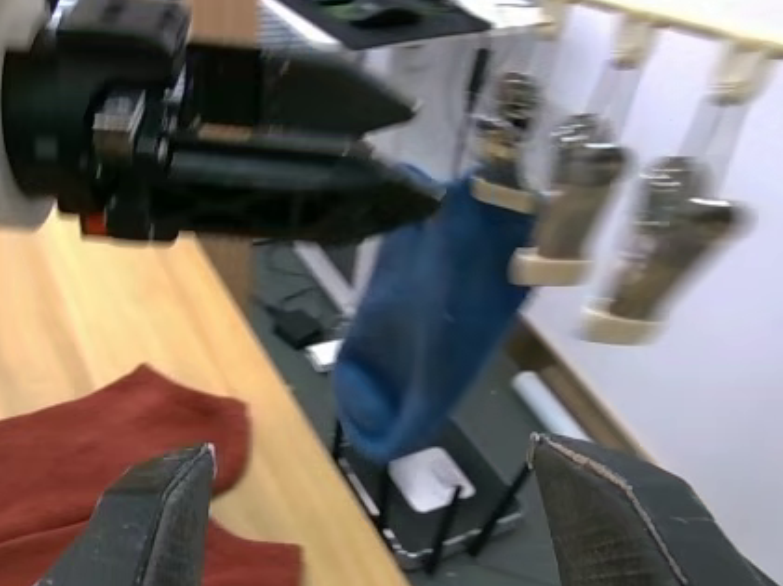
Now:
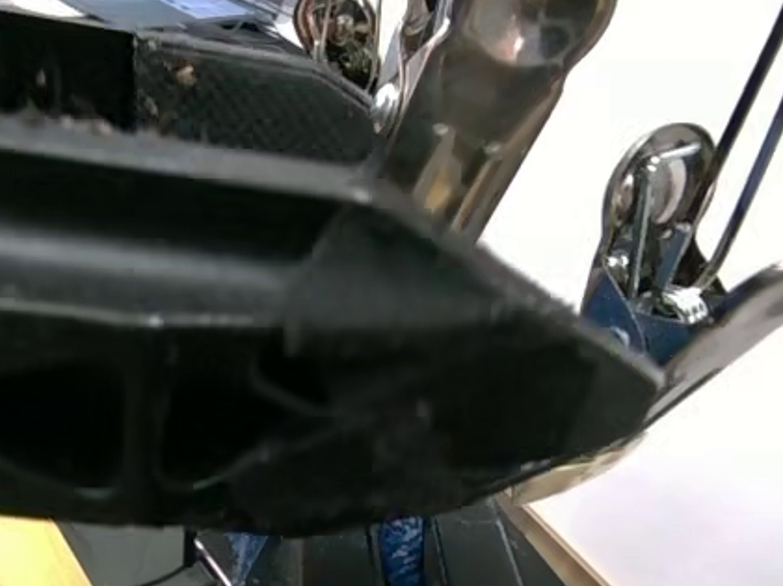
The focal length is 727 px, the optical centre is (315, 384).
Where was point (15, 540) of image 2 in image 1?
[253, 377]
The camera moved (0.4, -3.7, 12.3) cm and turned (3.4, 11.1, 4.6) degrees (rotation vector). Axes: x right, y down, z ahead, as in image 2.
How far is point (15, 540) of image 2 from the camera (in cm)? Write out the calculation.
Same point in image 1: (253, 377)
Lens distortion: small
Without the rotation = (253, 377) rotated by (-3.4, -11.1, -4.6) degrees = (108, 432)
Parallax in y = 432 − 540 = -108 px
Pixels from centre = 432 − 384 = 48 px
Depth = (focal length × move down − pixels from centre × move ahead) ÷ parallax = (727 × (-3.7) − 48 × 12.3) ÷ (-108) = (-2689.9 − 590.4) ÷ (-108) = -3280.3 ÷ (-108) = 30.4 cm
